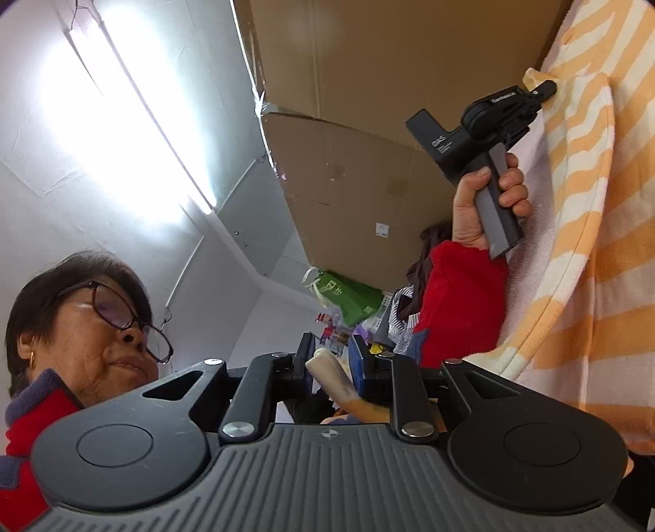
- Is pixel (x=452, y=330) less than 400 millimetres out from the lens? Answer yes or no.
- yes
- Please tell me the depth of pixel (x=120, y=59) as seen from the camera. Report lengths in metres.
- 0.687 metres
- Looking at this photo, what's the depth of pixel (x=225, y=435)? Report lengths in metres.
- 0.053 metres
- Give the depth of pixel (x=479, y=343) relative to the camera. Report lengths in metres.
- 0.271 metres
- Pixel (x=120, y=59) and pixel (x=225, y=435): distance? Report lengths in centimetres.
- 123.4 centimetres
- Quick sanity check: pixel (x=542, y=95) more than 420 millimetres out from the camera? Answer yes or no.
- no
